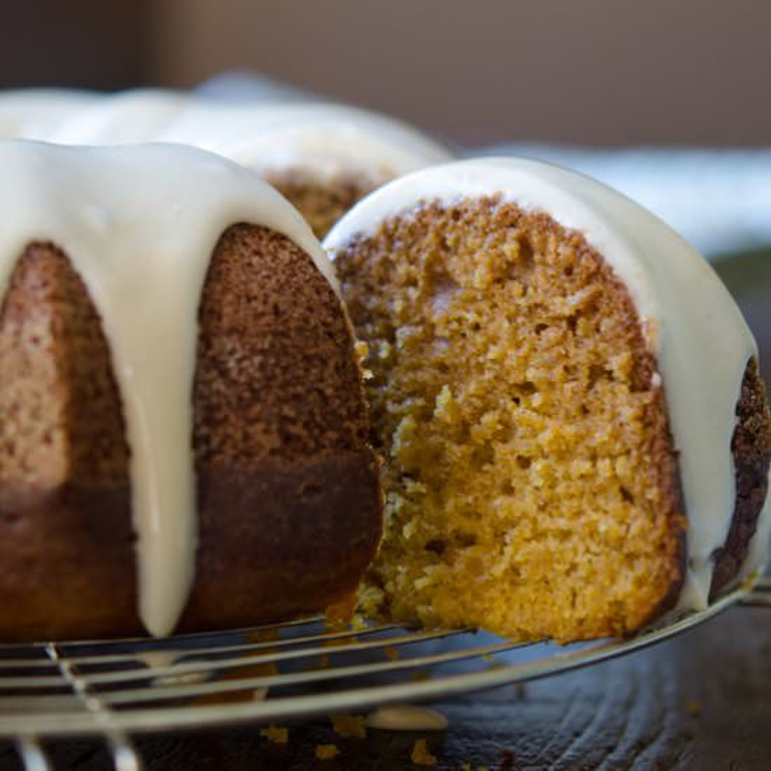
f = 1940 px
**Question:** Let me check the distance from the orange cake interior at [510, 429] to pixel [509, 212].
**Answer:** roughly 40 millimetres

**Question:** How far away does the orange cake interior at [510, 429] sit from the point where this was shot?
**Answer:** roughly 361 millimetres

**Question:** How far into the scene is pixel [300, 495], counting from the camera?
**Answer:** roughly 333 millimetres

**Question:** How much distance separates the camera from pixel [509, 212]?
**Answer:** roughly 357 millimetres

